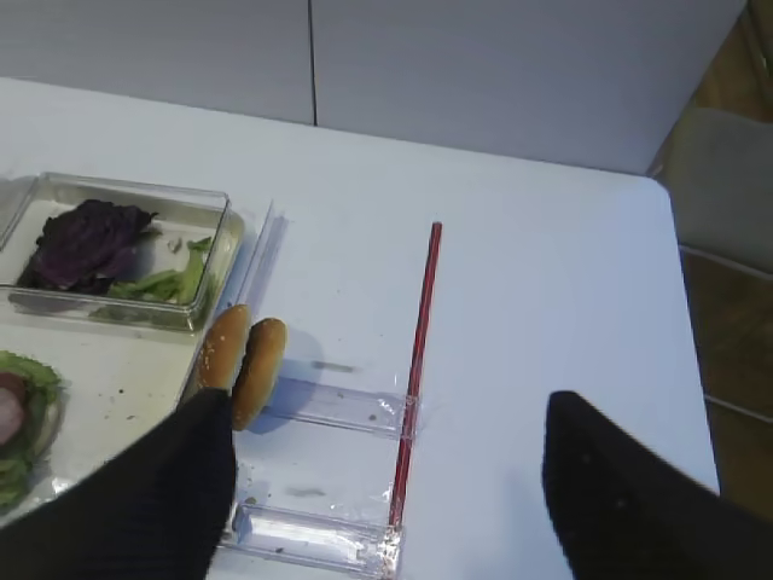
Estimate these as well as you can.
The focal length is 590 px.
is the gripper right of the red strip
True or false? false
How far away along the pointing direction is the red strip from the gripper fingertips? 15.1 inches
